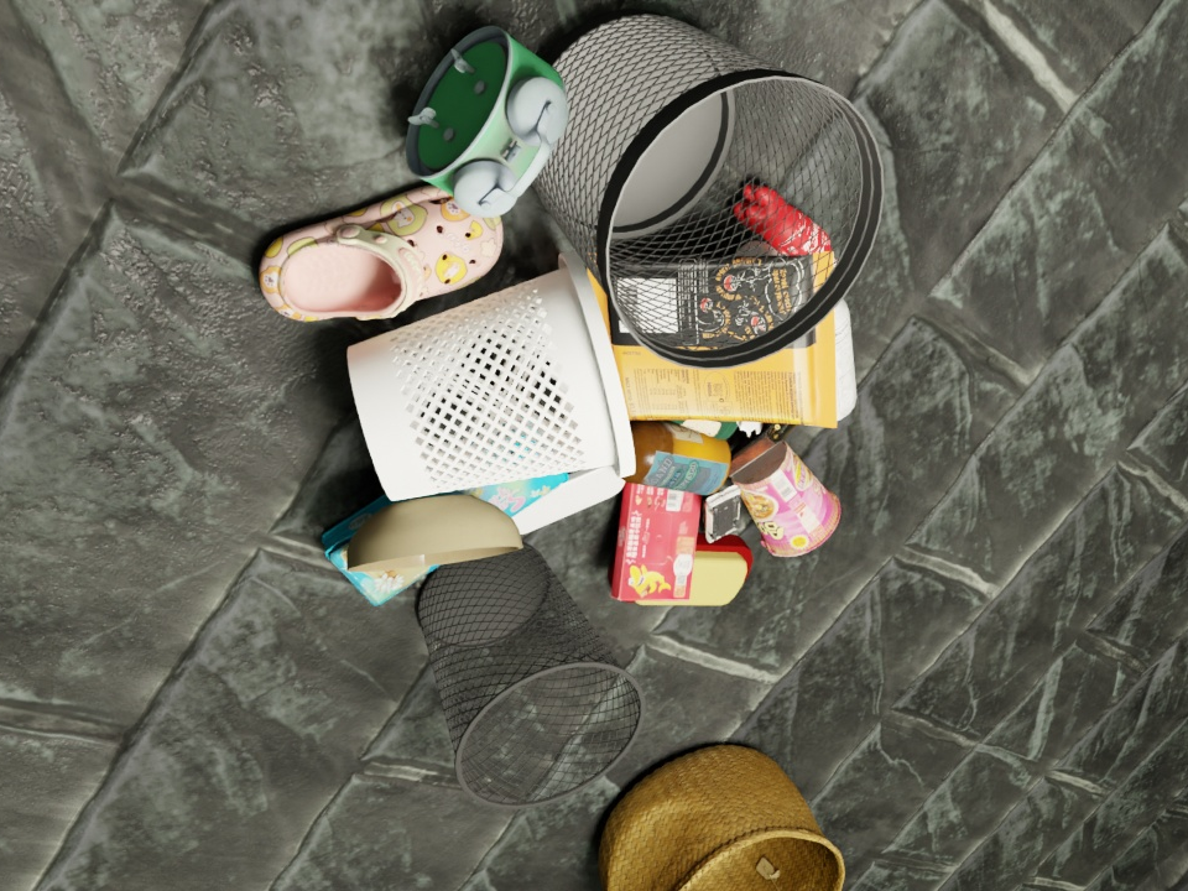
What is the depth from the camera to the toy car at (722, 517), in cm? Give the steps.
Opposite edges: (725, 487), (737, 534)
Actual size parallel to the image plane ~ 5.3 cm
Size in the image = sqrt((737 - 725)**2 + (534 - 487)**2) = 49 px
Focal length ~ 1140 px
Distance from the camera = focal length * actual size / size in the image = 1140 * 5.3 / 49 = 123.3 cm
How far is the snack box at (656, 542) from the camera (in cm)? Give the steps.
Opposite edges: (657, 487), (657, 601)
Actual size parallel to the image plane ~ 12.0 cm
Size in the image = 601 - 487 = 114 px
Distance from the camera = focal length * actual size / size in the image = 1140 * 12.0 / 114 = 120.0 cm
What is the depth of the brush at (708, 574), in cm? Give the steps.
Opposite edges: (619, 600), (733, 600)
Actual size parallel to the image plane ~ 12.8 cm
Size in the image = 733 - 619 = 114 px
Distance from the camera = focal length * actual size / size in the image = 1140 * 12.8 / 114 = 128.0 cm
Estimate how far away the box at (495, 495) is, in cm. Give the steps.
Opposite edges: (368, 602), (567, 474)
Actual size parallel to the image plane ~ 22.6 cm
Size in the image = sqrt((567 - 368)**2 + (602 - 474)**2) = 237 px
Distance from the camera = focal length * actual size / size in the image = 1140 * 22.6 / 237 = 108.7 cm
